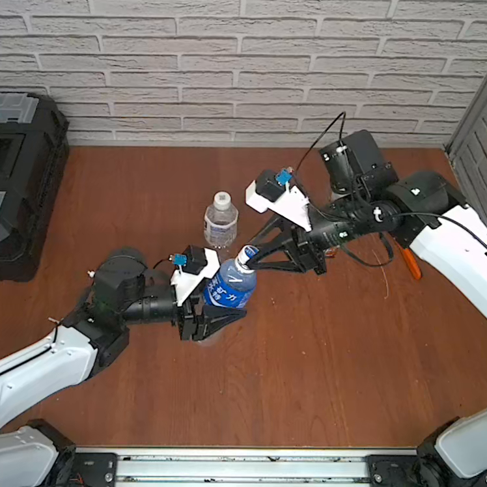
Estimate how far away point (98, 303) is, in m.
0.655
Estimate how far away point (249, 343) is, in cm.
90.2
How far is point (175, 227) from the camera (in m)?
1.074
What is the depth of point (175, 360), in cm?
87.9
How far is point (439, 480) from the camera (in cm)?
65.6
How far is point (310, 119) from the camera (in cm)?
121.3
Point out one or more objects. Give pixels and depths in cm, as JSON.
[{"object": "clear labelled standing bottle", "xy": [221, 223], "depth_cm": 87.1}]
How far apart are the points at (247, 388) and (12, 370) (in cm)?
47.4
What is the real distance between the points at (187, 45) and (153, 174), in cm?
32.5
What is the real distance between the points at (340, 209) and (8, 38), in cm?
82.8
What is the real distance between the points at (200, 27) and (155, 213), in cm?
42.7
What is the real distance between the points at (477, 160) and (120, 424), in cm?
103.0
